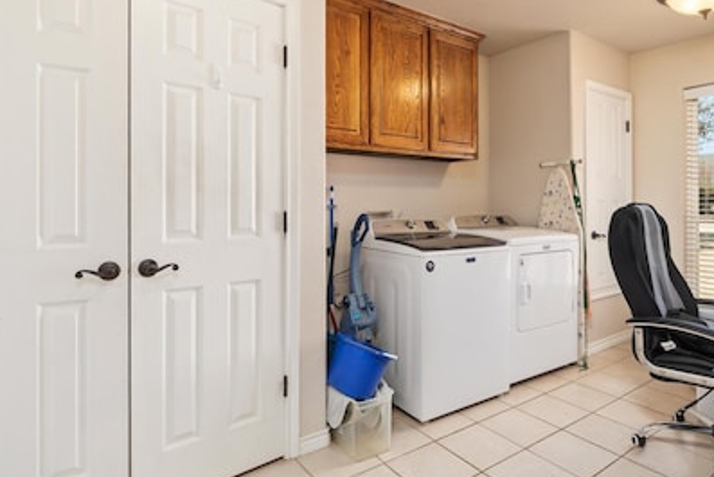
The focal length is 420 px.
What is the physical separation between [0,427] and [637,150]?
4434 mm

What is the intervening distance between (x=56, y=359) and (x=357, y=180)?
193 centimetres

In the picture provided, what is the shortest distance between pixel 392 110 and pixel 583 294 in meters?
2.01

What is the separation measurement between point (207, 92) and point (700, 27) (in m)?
3.64

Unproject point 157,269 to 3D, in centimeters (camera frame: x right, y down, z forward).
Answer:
(-77, 10, 175)

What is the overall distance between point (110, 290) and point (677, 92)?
420 centimetres

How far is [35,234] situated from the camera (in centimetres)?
156

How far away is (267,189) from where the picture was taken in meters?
1.98

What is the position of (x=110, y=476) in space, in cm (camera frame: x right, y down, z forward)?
(-90, 86, 177)

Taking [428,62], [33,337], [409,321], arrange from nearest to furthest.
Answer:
[33,337] < [409,321] < [428,62]

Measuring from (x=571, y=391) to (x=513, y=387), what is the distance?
36 cm

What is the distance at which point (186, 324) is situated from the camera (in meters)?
1.86

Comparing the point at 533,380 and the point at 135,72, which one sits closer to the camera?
the point at 135,72

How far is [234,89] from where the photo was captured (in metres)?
1.84

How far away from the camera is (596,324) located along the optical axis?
341 centimetres

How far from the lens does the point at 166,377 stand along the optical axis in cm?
184

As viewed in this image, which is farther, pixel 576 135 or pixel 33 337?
pixel 576 135

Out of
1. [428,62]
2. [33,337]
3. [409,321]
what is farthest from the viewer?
[428,62]

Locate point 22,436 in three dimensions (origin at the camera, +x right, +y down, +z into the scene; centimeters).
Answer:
(-112, 65, 163)

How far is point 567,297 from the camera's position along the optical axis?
304 cm

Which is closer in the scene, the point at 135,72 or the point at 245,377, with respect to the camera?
the point at 135,72

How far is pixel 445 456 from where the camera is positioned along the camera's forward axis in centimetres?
215

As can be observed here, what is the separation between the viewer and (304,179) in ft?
6.77
